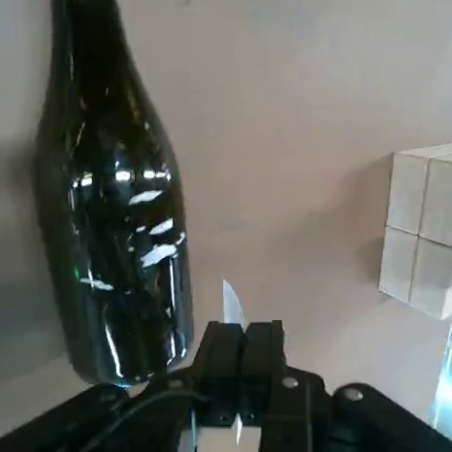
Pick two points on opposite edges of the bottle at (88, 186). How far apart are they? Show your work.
Actual size: about 7.9 cm
Endpoints: (34, 193), (178, 175)
Apparent size = sqrt((178 - 34)^2 + (193 - 175)^2) = 145 px
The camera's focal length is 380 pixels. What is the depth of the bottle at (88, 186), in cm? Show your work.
Distance from the camera = focal length * actual size / apparent size = 380 * 7.9 / 145 = 20.7 cm
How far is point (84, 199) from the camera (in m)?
0.196
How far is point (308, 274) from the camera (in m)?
0.436
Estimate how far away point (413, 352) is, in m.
0.678
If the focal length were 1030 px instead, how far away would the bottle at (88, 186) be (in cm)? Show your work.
Distance from the camera = focal length * actual size / apparent size = 1030 * 7.9 / 145 = 56.1 cm
